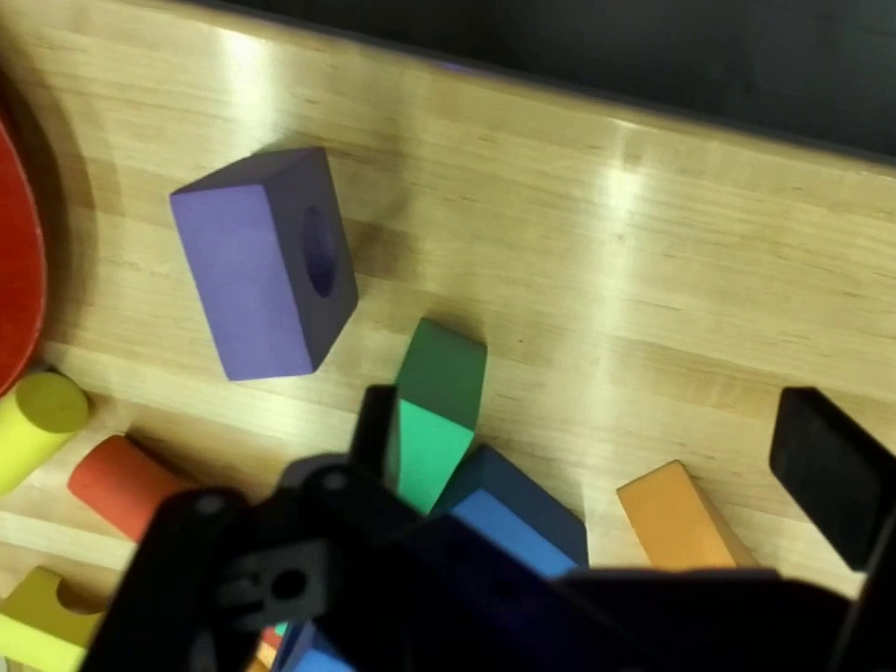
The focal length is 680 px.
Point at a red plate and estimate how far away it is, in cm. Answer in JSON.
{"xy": [5, 233], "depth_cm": 32.0}
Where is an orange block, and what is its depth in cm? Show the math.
Pixel: (674, 522)
Endpoints: (646, 557), (714, 506)
Apparent size = √((714 - 646)² + (557 - 506)²) = 85 px
Actual size ≈ 4.3 cm
Distance from the camera = focal length · actual size / apparent size = 680 · 4.3 / 85 = 34.4 cm
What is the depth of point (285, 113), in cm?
29.6
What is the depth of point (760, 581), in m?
0.095
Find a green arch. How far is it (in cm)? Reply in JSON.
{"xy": [433, 453], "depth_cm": 27.3}
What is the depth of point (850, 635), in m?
0.074
